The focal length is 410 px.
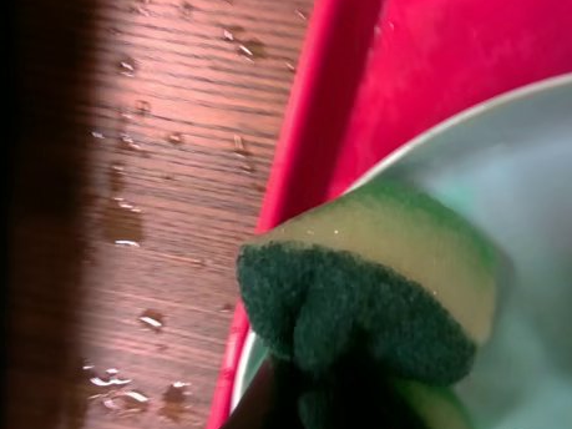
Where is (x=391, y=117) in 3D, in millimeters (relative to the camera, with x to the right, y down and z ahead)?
(28, -25, 103)

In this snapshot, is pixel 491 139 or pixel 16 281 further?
pixel 16 281

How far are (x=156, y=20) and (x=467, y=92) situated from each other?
85mm

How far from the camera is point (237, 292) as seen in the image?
122 mm

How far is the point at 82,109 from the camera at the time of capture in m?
0.12

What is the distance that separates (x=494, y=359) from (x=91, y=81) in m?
0.14

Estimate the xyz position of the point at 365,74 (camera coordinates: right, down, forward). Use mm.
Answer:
(20, -36, 102)

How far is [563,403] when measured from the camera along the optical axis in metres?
0.11

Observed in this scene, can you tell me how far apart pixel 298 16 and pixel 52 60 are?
71mm

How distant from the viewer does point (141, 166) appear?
12.0 cm

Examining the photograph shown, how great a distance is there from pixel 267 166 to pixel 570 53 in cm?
8.1

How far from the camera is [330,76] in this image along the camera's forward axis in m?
0.10

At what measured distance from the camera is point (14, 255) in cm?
13.2

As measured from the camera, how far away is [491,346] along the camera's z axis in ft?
0.35

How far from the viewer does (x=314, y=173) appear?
0.344 ft

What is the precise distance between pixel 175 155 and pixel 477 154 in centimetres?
8.1

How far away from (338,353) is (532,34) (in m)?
0.09

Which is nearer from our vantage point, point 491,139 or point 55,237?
point 491,139

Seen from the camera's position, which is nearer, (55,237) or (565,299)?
(565,299)

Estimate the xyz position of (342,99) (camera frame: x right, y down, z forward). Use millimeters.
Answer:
(14, -29, 102)

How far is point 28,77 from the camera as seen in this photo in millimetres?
121
